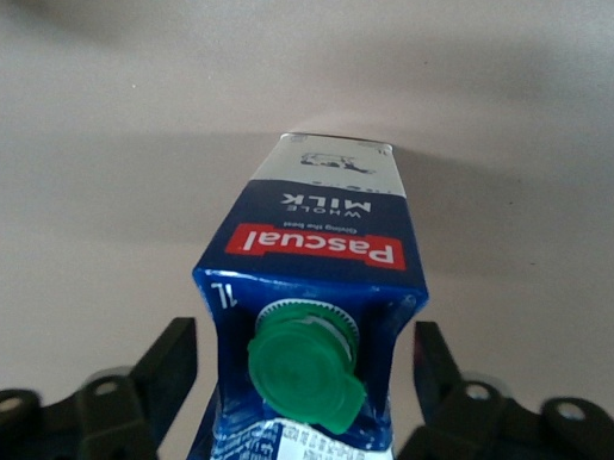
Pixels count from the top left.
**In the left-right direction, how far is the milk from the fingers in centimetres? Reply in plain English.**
Centering the tool tip on the milk calls for a sideways translation of 0.4 centimetres to the right.

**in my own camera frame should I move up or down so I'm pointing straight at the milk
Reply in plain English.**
Aiming the end effector at the milk requires, in the camera image, a move up.

